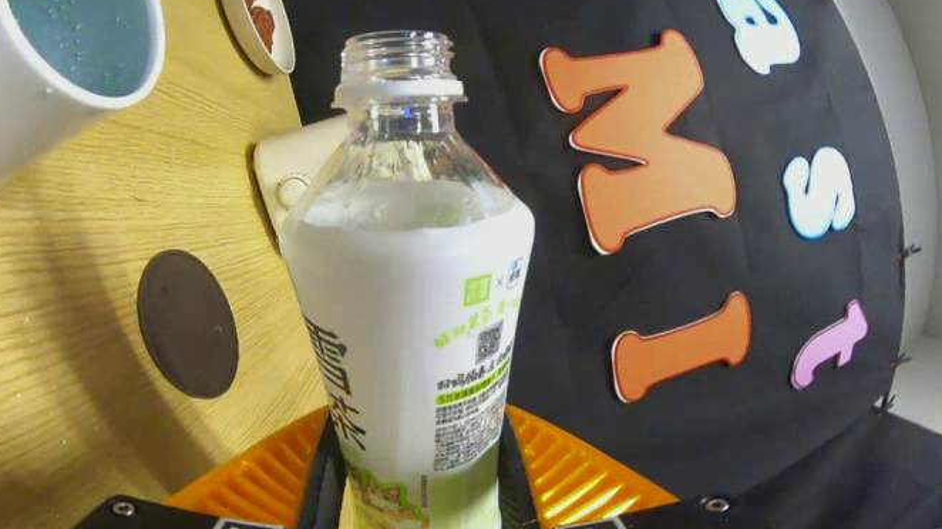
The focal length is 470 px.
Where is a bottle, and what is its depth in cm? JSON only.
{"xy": [411, 313], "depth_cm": 8.5}
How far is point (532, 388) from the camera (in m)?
0.57
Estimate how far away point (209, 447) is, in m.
0.21
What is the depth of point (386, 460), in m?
0.10
